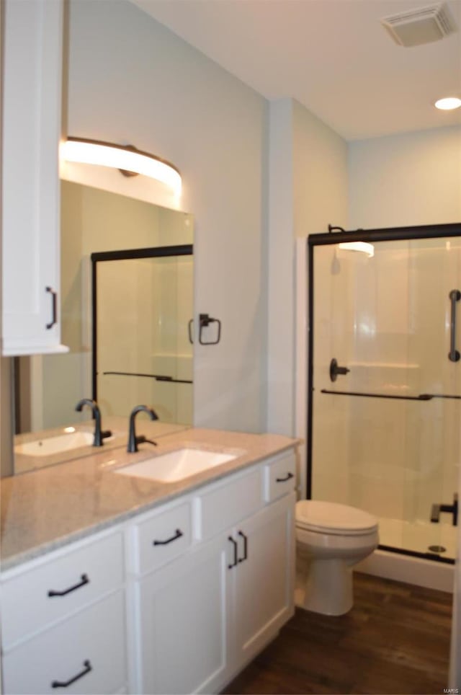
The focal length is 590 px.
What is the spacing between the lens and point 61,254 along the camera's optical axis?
6.61 ft

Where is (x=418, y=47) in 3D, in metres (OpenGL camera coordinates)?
(0.82, 1.31, -2.58)

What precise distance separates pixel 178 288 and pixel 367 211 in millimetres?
1880

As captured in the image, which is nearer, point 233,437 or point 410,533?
point 233,437

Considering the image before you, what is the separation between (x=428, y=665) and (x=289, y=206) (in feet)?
7.42

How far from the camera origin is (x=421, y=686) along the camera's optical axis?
2.26 m

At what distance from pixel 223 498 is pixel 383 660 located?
1095mm

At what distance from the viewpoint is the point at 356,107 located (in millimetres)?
3311

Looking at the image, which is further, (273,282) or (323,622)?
(273,282)

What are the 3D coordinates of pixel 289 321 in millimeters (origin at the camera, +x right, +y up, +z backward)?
(326, 140, -3229)

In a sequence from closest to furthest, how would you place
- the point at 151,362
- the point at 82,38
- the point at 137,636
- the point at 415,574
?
1. the point at 137,636
2. the point at 82,38
3. the point at 151,362
4. the point at 415,574

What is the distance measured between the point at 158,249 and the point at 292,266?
38.6 inches

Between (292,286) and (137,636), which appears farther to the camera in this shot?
(292,286)

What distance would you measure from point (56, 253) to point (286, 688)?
5.96ft

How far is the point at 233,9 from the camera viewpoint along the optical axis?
2256 mm

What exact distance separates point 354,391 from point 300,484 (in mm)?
684

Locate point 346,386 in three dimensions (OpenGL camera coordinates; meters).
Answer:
(0.71, -0.23, -3.57)

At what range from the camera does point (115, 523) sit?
5.10 feet

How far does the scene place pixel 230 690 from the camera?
2.23 metres

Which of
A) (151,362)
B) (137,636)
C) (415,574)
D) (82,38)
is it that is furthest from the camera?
(415,574)

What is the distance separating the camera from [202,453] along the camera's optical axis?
2350mm

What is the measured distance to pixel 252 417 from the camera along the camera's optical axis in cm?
315

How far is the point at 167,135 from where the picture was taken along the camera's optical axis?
96.7 inches
